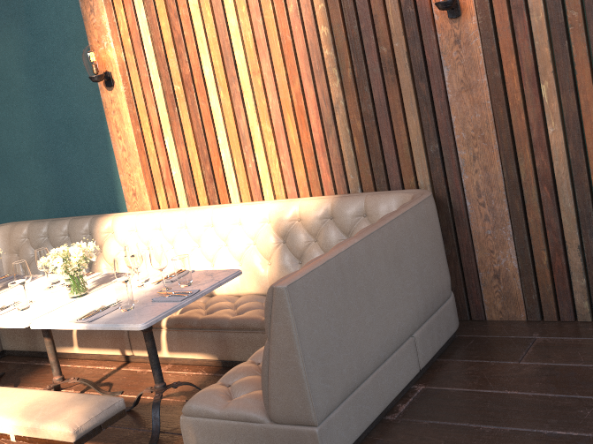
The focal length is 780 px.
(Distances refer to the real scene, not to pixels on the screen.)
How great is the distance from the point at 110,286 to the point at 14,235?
90.9 inches

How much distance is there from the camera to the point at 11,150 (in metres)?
6.70

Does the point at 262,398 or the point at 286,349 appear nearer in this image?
the point at 286,349

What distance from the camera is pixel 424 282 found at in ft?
13.6

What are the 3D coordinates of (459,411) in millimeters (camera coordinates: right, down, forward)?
(757, 875, 3651)

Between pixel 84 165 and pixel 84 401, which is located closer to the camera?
pixel 84 401

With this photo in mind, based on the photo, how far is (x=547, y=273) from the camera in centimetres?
436

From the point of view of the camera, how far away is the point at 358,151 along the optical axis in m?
4.81

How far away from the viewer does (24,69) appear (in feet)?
20.8

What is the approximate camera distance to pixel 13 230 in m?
6.52

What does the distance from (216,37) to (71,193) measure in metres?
2.06

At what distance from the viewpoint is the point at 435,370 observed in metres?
4.15

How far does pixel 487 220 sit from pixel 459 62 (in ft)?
3.04

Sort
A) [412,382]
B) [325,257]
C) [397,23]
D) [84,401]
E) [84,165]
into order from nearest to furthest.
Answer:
1. [325,257]
2. [84,401]
3. [412,382]
4. [397,23]
5. [84,165]

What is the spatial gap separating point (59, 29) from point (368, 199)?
294cm

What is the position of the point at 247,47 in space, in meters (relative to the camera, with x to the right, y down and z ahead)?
(-0.32, -1.14, 5.04)

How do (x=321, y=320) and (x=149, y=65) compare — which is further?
(x=149, y=65)

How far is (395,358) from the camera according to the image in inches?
151

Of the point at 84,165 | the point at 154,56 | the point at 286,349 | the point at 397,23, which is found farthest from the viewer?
the point at 84,165

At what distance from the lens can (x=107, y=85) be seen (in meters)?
5.81

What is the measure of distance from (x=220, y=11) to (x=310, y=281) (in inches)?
97.6

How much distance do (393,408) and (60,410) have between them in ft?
5.02

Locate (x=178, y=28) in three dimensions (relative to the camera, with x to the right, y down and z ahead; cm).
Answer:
(-80, -132, 530)
